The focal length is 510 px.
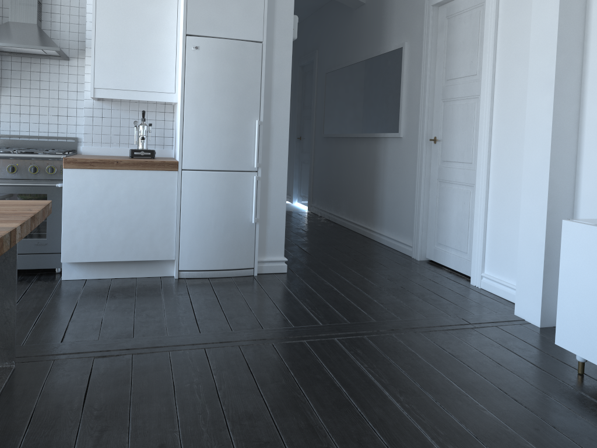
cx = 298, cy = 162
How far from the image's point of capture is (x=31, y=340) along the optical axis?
8.49ft

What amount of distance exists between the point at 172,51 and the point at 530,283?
10.0ft

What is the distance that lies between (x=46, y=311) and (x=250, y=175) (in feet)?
5.41

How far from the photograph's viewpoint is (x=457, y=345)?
2754 mm

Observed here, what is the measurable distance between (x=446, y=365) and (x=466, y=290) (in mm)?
1434

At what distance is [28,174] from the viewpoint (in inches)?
145

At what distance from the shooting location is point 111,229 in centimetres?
369

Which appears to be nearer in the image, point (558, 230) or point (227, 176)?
point (558, 230)

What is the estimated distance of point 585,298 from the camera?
2.34m

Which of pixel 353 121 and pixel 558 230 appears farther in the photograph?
pixel 353 121

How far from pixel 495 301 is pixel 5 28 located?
4.13 meters

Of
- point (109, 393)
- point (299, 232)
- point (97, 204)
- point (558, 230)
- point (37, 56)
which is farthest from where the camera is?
point (299, 232)

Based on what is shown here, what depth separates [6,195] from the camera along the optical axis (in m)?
3.65

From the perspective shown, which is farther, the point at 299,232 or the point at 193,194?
the point at 299,232

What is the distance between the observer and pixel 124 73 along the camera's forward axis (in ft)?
13.0

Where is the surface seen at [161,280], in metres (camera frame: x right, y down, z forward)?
(-1.01, 0.87, 3.78)

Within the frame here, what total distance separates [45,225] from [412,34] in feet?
12.1

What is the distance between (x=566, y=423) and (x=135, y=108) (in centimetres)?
369

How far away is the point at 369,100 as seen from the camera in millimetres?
5944

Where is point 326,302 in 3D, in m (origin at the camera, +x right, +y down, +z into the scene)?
(0.18, 0.93, 3.42)

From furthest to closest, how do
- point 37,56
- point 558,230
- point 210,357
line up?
point 37,56 > point 558,230 > point 210,357

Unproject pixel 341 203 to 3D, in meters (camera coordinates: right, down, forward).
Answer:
(0.56, 0.54, 6.74)

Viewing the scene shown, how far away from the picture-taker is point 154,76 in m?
4.02
